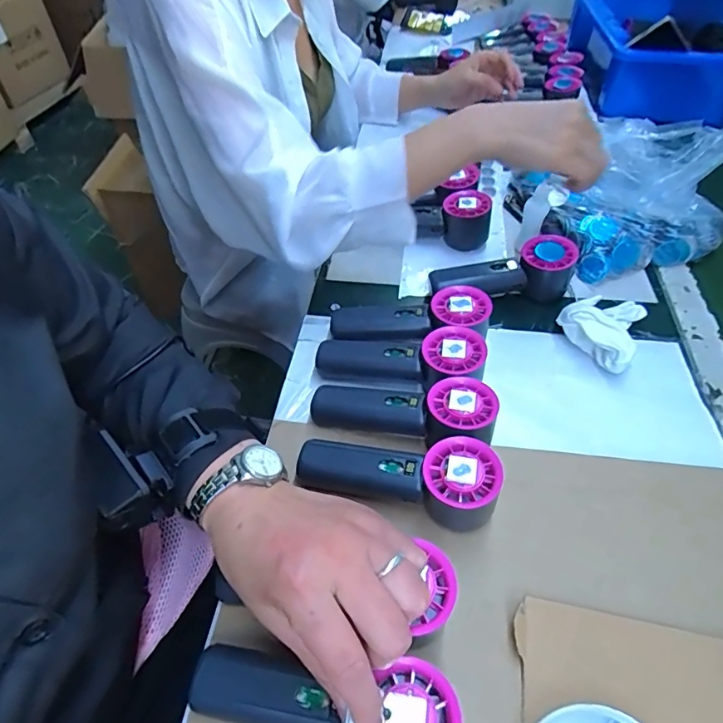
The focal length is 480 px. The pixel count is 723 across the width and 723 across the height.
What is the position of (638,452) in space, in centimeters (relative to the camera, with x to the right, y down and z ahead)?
(24.1, 7.9, 41.5)

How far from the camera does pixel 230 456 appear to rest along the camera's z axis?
0.992ft

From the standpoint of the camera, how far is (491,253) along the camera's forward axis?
2.044 feet

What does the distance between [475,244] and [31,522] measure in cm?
52.6

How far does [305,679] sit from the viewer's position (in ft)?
0.915

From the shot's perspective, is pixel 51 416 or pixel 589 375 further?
pixel 589 375

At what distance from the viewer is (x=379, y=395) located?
0.414 metres

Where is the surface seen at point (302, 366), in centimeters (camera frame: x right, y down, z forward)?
(-6.0, 0.5, 47.9)

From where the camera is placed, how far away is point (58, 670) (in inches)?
8.23

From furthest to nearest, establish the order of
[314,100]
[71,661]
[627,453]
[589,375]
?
[314,100] > [589,375] > [627,453] > [71,661]

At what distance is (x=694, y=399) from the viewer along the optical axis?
17.89 inches

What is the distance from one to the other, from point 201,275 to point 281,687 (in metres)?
0.629

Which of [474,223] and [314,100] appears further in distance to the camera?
[314,100]

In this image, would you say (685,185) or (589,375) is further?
(685,185)

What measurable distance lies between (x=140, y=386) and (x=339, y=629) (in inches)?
7.96

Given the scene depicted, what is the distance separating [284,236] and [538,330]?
283mm

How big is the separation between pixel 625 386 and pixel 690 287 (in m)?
0.191

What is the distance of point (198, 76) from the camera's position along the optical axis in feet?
1.514

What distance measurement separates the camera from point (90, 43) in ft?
5.507

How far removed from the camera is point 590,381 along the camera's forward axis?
1.553 feet

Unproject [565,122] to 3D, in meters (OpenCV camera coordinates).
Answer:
(0.170, -0.199, 0.396)

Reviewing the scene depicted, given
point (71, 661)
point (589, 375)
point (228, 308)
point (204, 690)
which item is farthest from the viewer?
point (228, 308)

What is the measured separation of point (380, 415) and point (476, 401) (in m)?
0.082
